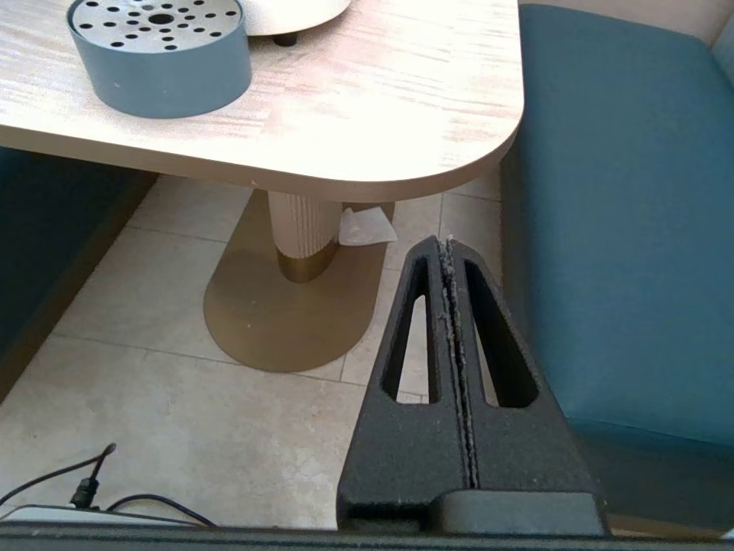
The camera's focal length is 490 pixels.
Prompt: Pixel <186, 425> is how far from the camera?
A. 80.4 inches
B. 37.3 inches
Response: B. 37.3 inches

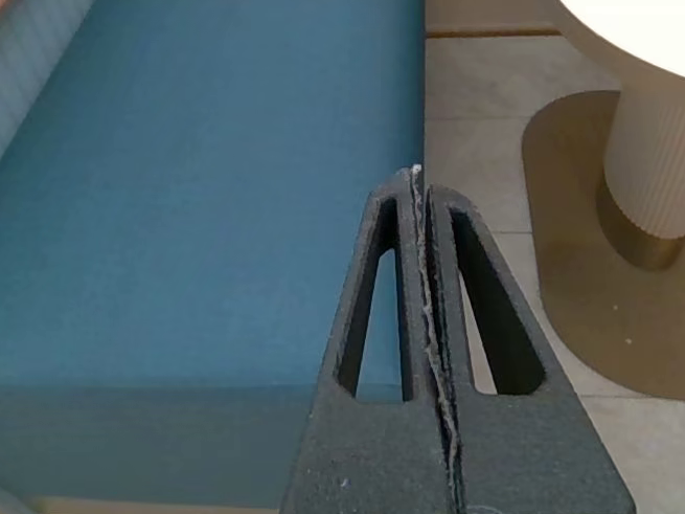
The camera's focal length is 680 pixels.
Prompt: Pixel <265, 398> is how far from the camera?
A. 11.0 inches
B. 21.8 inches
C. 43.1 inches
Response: B. 21.8 inches

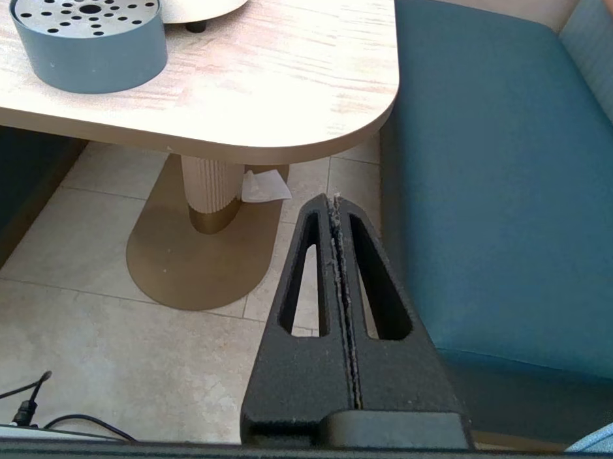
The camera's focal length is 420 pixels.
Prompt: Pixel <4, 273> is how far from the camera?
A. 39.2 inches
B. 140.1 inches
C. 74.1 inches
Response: A. 39.2 inches

